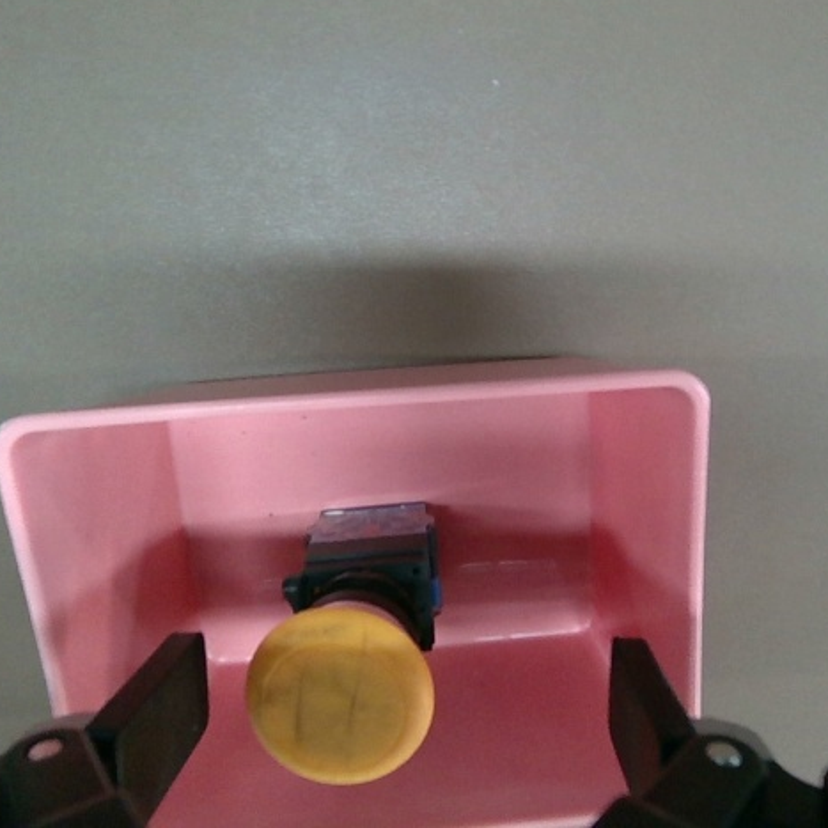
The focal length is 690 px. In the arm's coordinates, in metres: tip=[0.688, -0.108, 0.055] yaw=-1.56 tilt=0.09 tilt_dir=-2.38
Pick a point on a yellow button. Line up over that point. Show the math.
Yellow button: pixel (339, 695)
Where the gripper would land: (414, 655)
Error right in the picture ≈ -0.015 m
Error up in the picture ≈ 0.008 m (measured parallel to the ground, though from here the point appears below the landing spot)
Picture right, in the arm's axes = (cos(yaw), sin(yaw)) = (cos(-1.56), sin(-1.56)) = (0.011, -1.000)
Picture up, in the arm's axes = (-sin(yaw), cos(yaw)) = (1.000, 0.011)
Move = error right × picture right + error up × picture up = -0.015 × (0.011, -1.000) + 0.008 × (1.000, 0.011) = (0.008, 0.015) m
Target = tip + move = (0.688, -0.108) + (0.008, 0.015) = (0.696, -0.093) m
Length of the move = √(0.008² + 0.015²) = 0.017 m
Lined up before the move (within 0.02 m)? 0.017 < 0.02, so yes
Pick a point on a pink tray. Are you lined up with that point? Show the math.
Pink tray: pixel (84, 509)
Where the gripper would land: (414, 655)
Error right in the picture ≈ -0.074 m
Error up in the picture ≈ 0.038 m
Picture right, in the arm's axes = (cos(yaw), sin(yaw)) = (cos(-1.56), sin(-1.56)) = (0.011, -1.000)
Picture up, in the arm's axes = (-sin(yaw), cos(yaw)) = (1.000, 0.011)
Move = error right × picture right + error up × picture up = -0.074 × (0.011, -1.000) + 0.038 × (1.000, 0.011) = (0.037, 0.074) m
Target = tip + move = (0.688, -0.108) + (0.037, 0.074) = (0.725, -0.034) m
Length of the move = √(0.037² + 0.074²) = 0.083 m
Lined up (within 0.02 m)? 0.083 ≥ 0.02, so no
